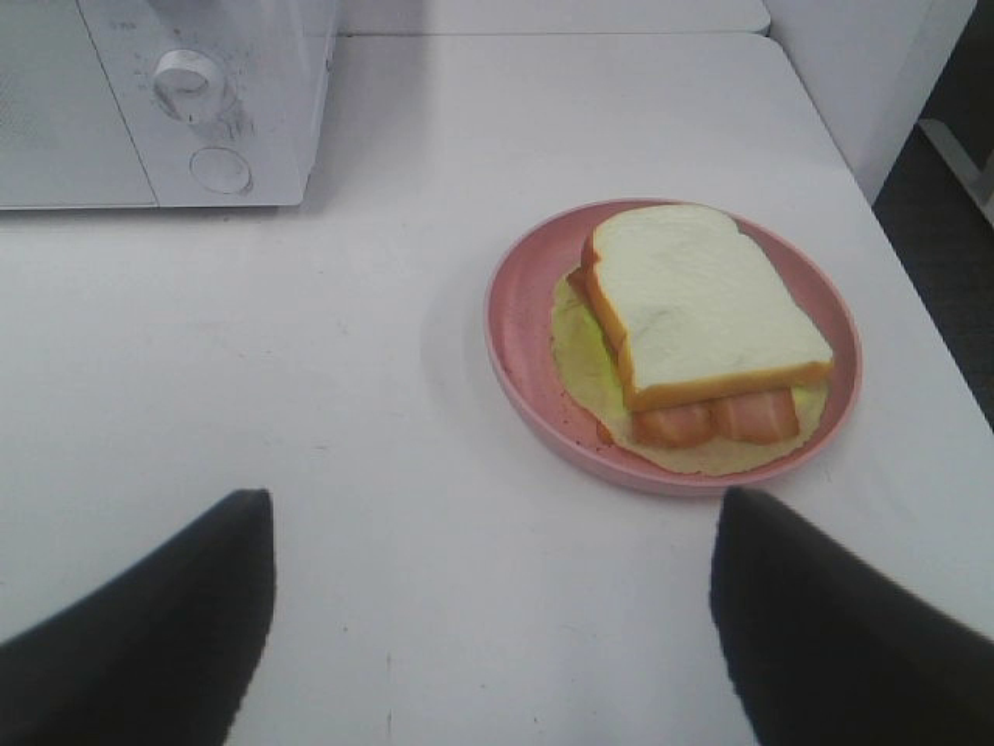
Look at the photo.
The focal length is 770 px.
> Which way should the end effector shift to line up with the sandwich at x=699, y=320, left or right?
right
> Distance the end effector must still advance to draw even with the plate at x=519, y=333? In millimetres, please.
324mm
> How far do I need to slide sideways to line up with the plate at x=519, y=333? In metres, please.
right 0.020m
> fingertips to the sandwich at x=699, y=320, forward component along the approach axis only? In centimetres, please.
28.2cm
